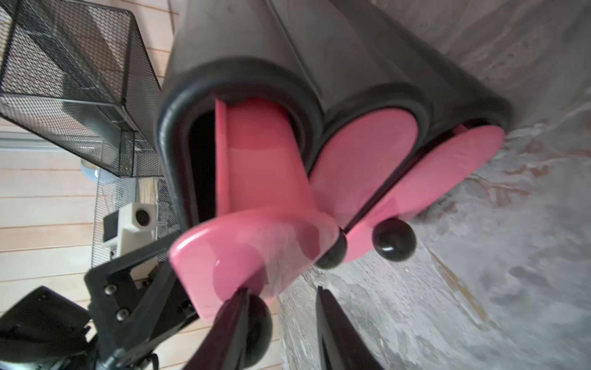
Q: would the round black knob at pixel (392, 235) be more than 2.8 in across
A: No.
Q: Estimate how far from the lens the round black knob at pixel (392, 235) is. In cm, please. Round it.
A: 15 cm or so.
